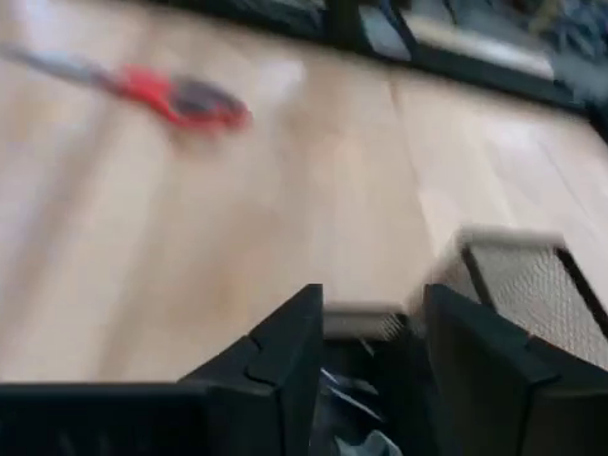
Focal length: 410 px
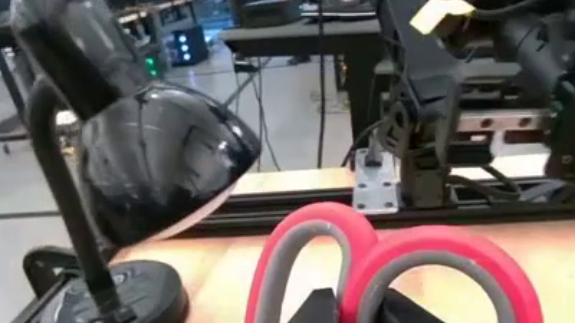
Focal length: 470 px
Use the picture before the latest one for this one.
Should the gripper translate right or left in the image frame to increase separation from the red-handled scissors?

right

